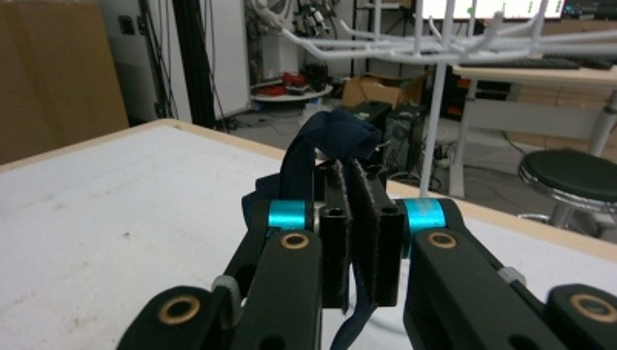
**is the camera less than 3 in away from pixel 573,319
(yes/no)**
yes

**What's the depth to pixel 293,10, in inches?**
Approximately 115.5 in.

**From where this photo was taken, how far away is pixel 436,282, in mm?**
Roughly 60 mm from the viewpoint.

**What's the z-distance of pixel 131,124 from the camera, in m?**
Its depth is about 2.457 m.

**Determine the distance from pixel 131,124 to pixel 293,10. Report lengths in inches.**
About 65.1 in.

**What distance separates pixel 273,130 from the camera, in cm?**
256.8 cm or so.

